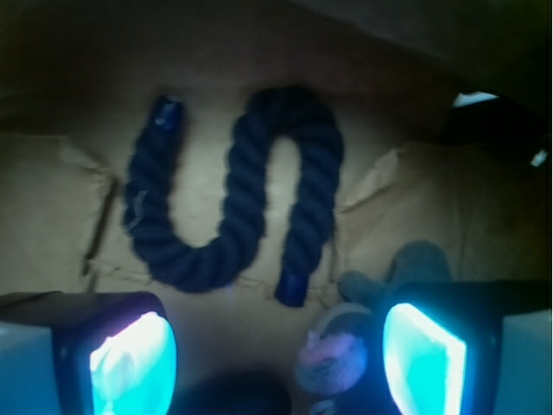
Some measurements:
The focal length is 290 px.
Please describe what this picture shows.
The picture shows a thick, dark blue twisted rope lying in a winding shape on a brown, cardboard-like surface, with a gripper's brightly glowing fingers at the lower edge and a few dimly lit objects nearby.
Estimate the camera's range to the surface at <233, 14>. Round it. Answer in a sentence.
It's about 0.09 meters away.
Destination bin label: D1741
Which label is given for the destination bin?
The destination bin label is D1741.
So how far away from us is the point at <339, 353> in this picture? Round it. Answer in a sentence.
It's roughly 0.11 meters from the lens.
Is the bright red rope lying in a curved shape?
The rope lies in a curved shape, but it is dark blue rather than bright red.
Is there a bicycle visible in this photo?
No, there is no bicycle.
